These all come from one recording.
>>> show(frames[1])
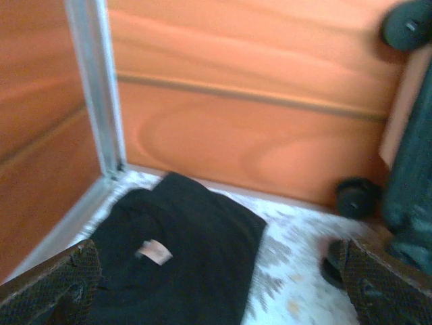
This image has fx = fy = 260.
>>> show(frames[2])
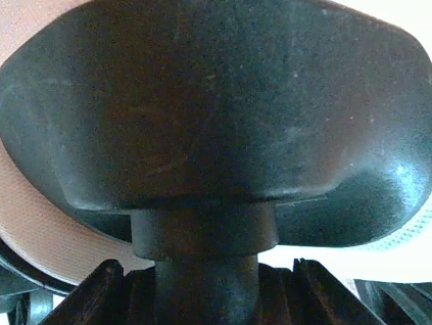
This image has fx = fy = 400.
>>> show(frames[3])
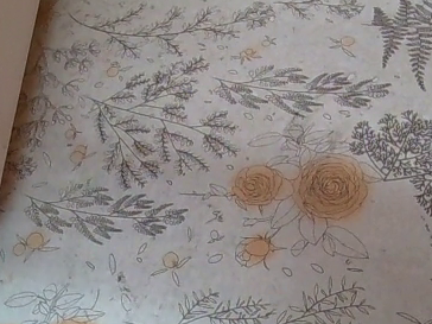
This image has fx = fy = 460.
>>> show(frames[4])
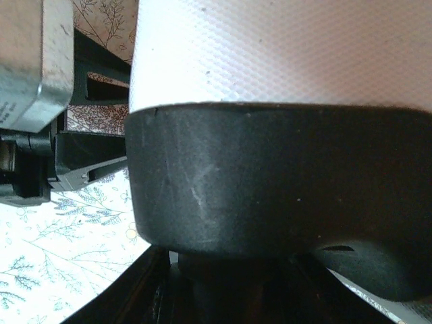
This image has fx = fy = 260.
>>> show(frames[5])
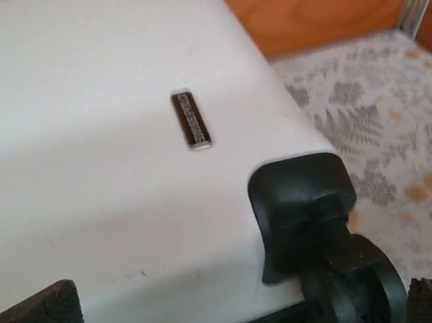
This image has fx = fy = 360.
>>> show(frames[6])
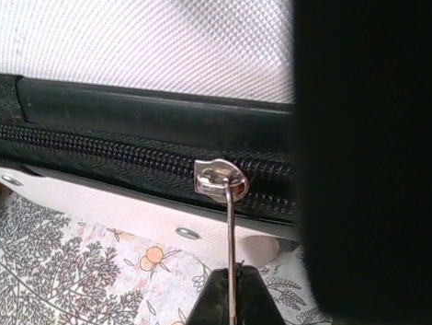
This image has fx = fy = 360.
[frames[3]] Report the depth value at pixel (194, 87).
About 312 mm from the camera.
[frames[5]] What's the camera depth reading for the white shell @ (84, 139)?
Somewhere near 219 mm.
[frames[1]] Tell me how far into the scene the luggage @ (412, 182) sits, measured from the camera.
321 mm.
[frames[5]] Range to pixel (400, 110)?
Pixel (400, 110) sits about 542 mm away.
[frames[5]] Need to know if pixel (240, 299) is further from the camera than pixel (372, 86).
no
